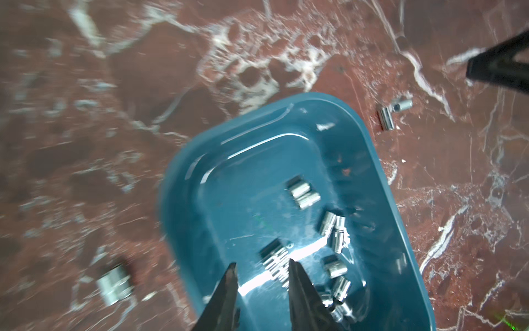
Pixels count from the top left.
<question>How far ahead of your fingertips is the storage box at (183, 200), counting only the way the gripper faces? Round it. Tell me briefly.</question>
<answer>Estimated 0.06 m.</answer>
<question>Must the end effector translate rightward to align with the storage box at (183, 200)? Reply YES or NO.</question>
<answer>NO</answer>
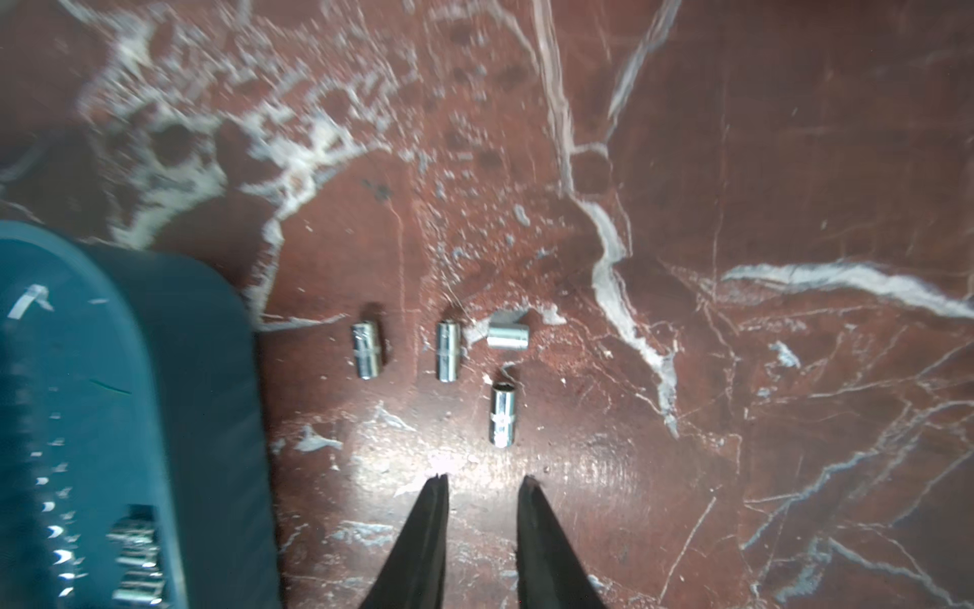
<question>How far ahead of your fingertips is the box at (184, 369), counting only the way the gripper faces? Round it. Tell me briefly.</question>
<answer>Estimated 0.04 m.</answer>
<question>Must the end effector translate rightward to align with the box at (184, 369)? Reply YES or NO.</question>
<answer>NO</answer>
